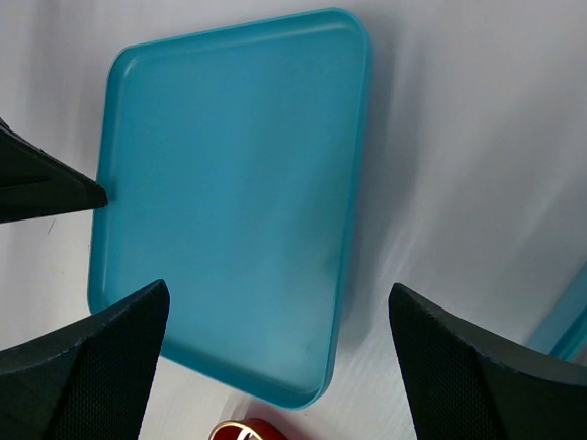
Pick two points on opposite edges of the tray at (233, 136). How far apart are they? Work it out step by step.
True size ≈ 20.0 cm
Edge pixels: (204, 373), (246, 24)
Size in pixels = √((246 − 204)² + (373 − 24)²) = 352 px
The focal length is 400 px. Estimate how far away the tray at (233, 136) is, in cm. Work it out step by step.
Distance from the camera = focal length × true size / size in pixels = 400 × 20.0 / 352 = 22.7 cm
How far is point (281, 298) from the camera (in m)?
0.21
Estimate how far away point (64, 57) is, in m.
0.33
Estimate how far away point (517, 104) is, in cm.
15.8
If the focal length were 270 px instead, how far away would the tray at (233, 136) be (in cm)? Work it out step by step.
Distance from the camera = focal length × true size / size in pixels = 270 × 20.0 / 352 = 15.3 cm
